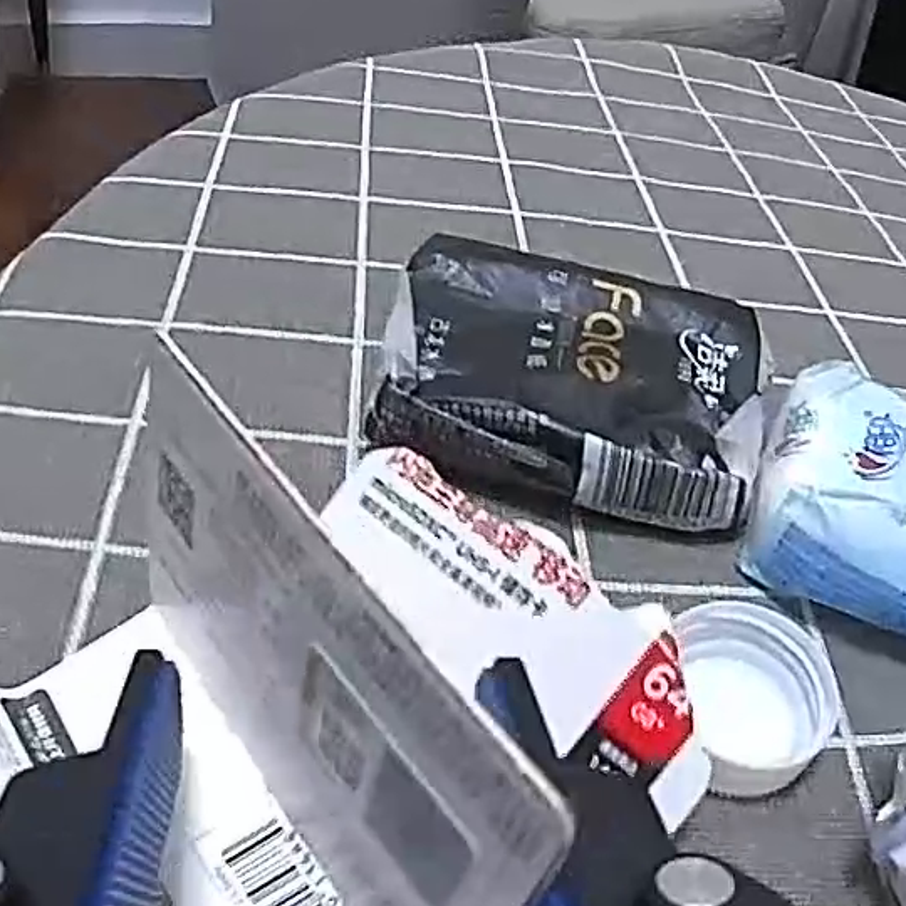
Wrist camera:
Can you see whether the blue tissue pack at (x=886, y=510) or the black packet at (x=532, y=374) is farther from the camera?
the black packet
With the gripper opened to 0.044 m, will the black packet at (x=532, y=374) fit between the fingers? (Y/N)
N
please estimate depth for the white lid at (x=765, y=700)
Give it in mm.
roughly 145 mm
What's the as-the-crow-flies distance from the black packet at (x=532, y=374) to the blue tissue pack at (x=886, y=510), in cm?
roughly 6.8 cm
